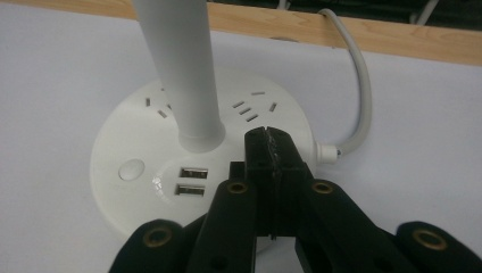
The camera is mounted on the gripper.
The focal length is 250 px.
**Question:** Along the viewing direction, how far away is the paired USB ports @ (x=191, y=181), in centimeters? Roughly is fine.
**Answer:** Looks like 11 centimeters.

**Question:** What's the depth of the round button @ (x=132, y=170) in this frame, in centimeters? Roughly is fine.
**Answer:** Close to 12 centimeters.

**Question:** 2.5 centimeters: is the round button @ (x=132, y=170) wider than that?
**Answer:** no

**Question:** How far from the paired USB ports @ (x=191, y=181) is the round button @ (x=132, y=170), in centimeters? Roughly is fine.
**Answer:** Close to 3 centimeters.

